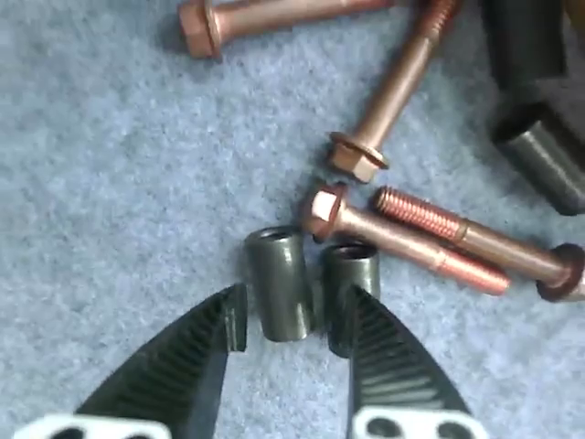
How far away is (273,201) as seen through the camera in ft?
0.488

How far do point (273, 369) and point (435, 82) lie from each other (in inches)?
4.71

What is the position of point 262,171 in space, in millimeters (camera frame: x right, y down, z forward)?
(-9, -13, 147)

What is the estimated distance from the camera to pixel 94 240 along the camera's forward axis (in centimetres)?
14.8

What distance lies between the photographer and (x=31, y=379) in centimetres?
15.6

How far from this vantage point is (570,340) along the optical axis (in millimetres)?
164

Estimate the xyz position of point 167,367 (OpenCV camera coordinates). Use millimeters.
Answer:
(-26, 34, 91)

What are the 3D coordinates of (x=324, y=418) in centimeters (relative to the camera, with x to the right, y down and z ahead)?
(1.4, 8.2, 16.4)

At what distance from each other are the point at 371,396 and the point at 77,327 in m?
0.117

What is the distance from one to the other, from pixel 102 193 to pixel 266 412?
10.3 cm

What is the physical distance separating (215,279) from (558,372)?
0.141 metres

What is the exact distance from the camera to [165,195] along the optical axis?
0.481 feet

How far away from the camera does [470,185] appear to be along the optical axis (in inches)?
5.93

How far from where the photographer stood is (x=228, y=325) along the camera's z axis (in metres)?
0.113

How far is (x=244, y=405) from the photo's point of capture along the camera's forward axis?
6.36 inches

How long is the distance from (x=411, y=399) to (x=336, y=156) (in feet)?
0.251

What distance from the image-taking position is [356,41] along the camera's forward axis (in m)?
0.141

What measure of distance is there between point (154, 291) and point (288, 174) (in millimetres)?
65

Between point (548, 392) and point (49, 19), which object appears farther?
point (548, 392)
